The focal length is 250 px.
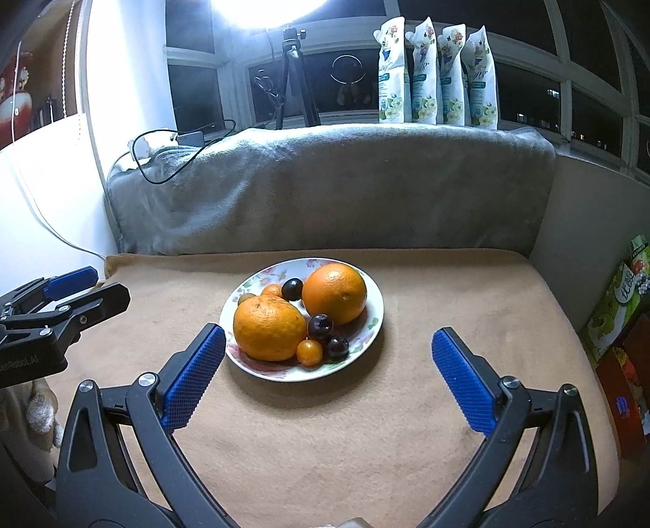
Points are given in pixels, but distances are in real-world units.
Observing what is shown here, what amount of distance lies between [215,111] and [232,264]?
34.37 inches

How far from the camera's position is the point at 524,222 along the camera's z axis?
0.290 m

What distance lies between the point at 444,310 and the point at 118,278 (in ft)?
1.986

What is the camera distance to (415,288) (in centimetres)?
30.3

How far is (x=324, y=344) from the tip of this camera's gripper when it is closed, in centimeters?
9.3

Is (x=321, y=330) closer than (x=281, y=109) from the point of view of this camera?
Yes

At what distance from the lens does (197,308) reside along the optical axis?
1.038 ft

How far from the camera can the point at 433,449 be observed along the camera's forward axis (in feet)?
0.461

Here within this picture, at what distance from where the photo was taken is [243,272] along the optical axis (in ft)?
1.226

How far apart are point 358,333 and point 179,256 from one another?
1.192 ft

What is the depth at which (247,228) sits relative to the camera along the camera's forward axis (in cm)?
35.2

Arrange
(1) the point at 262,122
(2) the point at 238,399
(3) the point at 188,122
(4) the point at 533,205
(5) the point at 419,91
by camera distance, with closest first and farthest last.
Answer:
(2) the point at 238,399, (4) the point at 533,205, (5) the point at 419,91, (3) the point at 188,122, (1) the point at 262,122

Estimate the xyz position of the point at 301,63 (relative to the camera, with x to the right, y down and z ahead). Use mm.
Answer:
(-42, -325, 330)

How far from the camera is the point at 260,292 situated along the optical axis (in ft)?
1.011

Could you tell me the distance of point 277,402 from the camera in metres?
0.198

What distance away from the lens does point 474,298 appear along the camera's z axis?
0.882 ft

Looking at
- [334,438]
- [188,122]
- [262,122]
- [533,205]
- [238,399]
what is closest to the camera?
[334,438]

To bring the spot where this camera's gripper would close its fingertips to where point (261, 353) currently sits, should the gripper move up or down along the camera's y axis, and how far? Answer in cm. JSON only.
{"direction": "down", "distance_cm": 4.8}

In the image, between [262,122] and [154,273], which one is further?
[262,122]

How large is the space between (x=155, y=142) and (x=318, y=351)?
0.447 meters

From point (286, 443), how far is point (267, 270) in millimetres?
218

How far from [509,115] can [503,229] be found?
0.916 m

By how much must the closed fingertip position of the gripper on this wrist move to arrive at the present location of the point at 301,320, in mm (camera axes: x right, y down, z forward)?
(-24, 23, 97)

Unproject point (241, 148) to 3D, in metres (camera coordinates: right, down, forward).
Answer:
(-0.118, -0.151, 0.311)

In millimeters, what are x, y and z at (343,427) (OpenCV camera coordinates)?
(14, 142, 172)

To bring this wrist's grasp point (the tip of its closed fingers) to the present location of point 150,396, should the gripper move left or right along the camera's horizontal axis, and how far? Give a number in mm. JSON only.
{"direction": "left", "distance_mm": 57}

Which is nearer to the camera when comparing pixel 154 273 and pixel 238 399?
pixel 238 399
